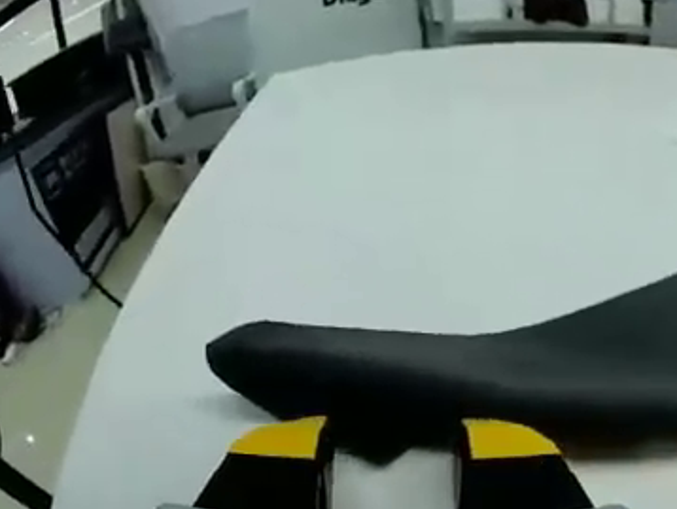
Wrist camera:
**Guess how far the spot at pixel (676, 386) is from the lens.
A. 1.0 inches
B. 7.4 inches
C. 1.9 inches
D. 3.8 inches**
D

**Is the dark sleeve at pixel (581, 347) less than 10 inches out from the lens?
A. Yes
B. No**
A

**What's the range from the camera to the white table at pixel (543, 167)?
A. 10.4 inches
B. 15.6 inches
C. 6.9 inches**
A

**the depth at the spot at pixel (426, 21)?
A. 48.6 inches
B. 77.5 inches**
B

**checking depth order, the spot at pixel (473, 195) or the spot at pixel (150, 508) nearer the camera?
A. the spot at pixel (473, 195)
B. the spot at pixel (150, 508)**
B

